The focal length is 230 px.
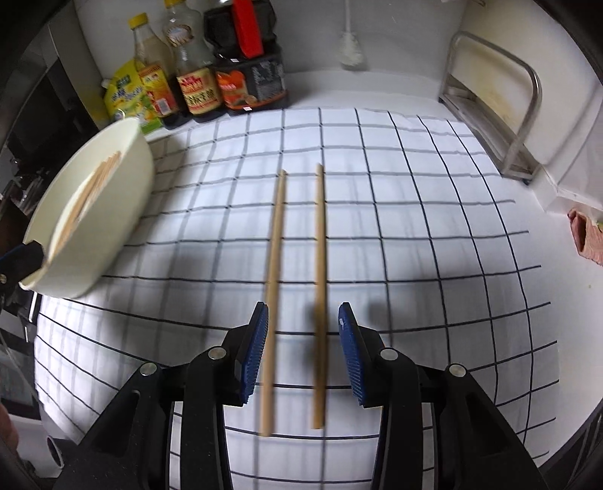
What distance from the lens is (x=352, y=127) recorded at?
0.805ft

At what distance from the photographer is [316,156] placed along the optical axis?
9.37 inches

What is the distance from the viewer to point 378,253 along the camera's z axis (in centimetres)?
18.3

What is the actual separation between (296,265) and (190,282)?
3.69 inches

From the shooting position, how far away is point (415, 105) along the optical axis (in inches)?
11.88

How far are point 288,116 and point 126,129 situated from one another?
0.261 m

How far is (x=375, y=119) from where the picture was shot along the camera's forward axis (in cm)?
24.8

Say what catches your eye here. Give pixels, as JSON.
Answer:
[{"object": "metal rack", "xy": [498, 98]}]

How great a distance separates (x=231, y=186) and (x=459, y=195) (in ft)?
0.792

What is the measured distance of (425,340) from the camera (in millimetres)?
147

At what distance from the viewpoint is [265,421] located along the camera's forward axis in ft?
0.429

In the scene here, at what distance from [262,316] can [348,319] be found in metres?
0.042

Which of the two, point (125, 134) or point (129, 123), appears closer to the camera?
point (129, 123)

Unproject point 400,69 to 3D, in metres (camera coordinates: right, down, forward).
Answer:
(0.172, -0.333, 0.281)

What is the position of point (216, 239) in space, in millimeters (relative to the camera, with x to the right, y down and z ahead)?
(-80, -17, 203)

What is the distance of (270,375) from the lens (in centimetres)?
14.7

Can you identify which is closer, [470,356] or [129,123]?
[470,356]

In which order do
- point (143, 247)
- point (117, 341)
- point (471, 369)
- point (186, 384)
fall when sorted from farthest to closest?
point (143, 247)
point (117, 341)
point (471, 369)
point (186, 384)
